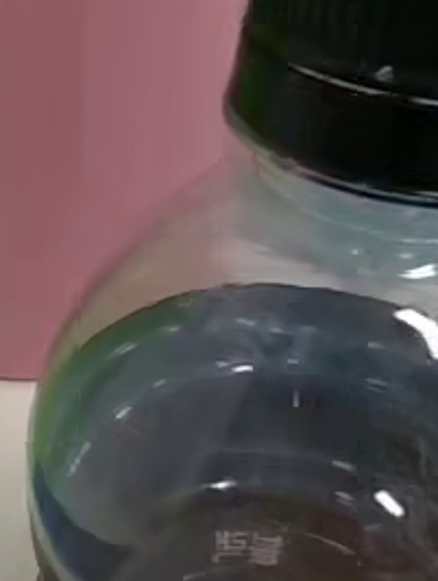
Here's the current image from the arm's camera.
How far from point (20, 444) is point (70, 233) (centimetres)? Reply in plain English.
=> Somewhere around 6.6 cm.
Quick one: depth of point (27, 79) (centimetres)? Reply in plain English.
=> About 22.0 cm from the camera.
Does point (205, 64) sit beyond the 14 cm mark from the camera? Return a boolean.
=> True
